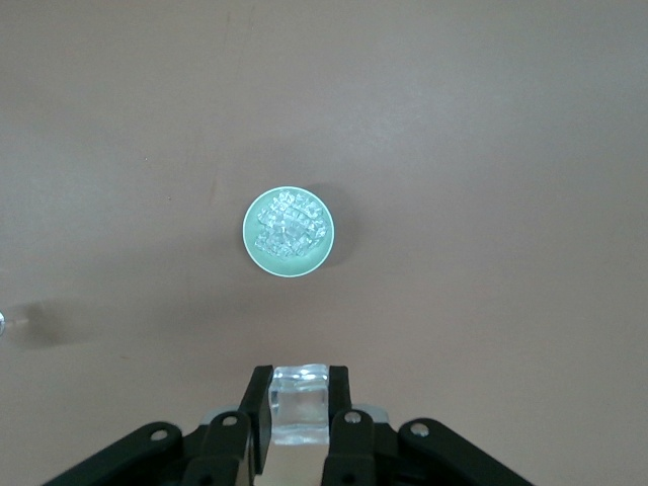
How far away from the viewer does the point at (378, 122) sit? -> 58.7 centimeters
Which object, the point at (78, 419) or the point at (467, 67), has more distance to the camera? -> the point at (78, 419)
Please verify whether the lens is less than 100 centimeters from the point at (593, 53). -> yes
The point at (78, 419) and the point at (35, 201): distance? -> 39.3 centimeters
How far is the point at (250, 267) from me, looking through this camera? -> 63.7 centimeters
